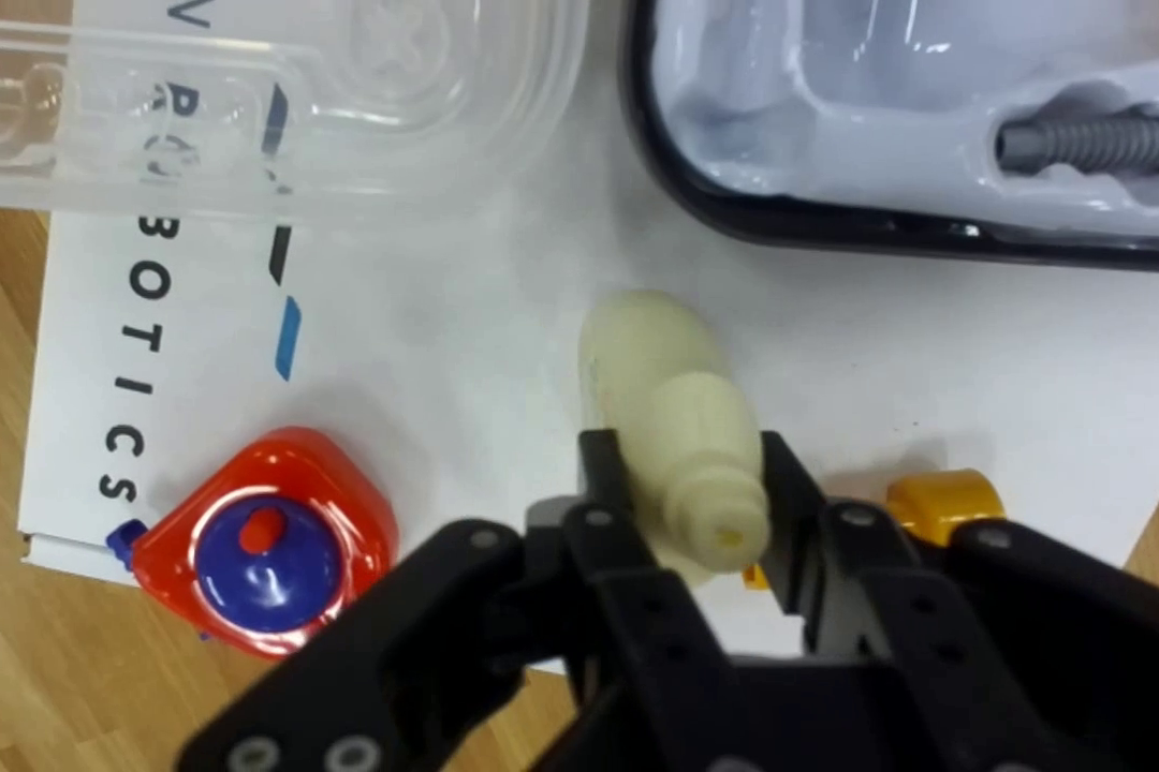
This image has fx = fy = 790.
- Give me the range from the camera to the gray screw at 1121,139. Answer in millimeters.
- Roughly 155 millimeters.
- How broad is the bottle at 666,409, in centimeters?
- Roughly 2.7 centimeters.
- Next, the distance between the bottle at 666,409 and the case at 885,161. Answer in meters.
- Roughly 0.064 meters.
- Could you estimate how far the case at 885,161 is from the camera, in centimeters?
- Roughly 15.3 centimeters.
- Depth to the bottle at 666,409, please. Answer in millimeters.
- Roughly 153 millimeters.
